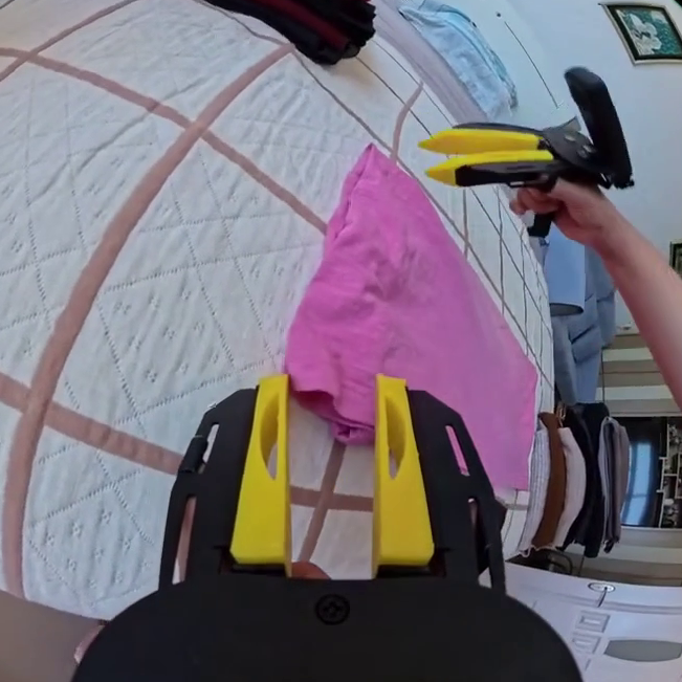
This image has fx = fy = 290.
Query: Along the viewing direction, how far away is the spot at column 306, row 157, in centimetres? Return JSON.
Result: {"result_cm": 27.6}
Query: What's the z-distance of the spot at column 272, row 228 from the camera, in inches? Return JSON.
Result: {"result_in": 9.1}
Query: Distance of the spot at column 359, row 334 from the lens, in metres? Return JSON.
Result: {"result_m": 0.238}
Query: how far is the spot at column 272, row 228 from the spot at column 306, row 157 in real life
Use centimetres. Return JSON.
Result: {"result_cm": 11.0}
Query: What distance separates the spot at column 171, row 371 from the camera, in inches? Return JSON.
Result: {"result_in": 6.4}
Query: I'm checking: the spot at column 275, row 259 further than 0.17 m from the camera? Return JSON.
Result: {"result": true}
